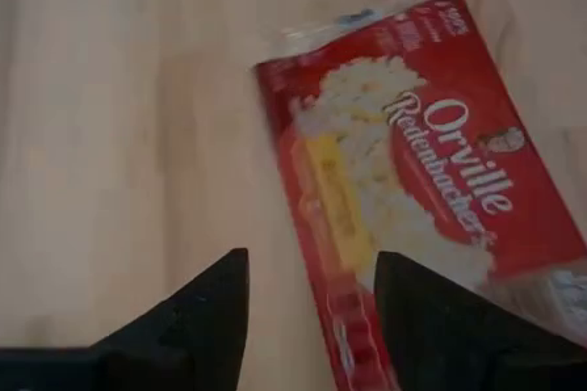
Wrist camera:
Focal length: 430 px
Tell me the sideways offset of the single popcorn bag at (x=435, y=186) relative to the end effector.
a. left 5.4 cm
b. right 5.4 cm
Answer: b.
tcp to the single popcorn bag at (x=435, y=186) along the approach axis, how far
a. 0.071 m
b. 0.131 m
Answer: a.
